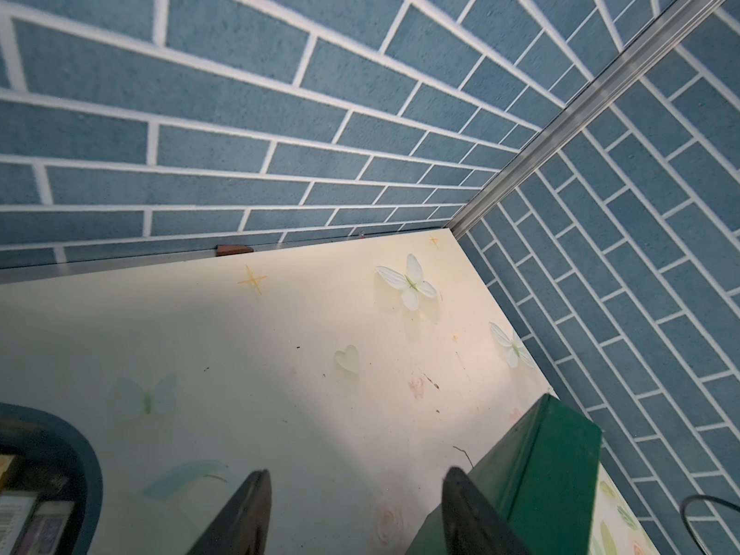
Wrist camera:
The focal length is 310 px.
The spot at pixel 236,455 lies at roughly 24 centimetres from the camera.
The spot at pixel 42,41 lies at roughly 14 centimetres from the camera.
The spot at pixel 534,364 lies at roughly 58 centimetres from the camera.
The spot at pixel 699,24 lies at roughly 44 centimetres from the camera.
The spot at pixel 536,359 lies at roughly 63 centimetres from the camera.
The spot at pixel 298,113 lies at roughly 25 centimetres from the camera.
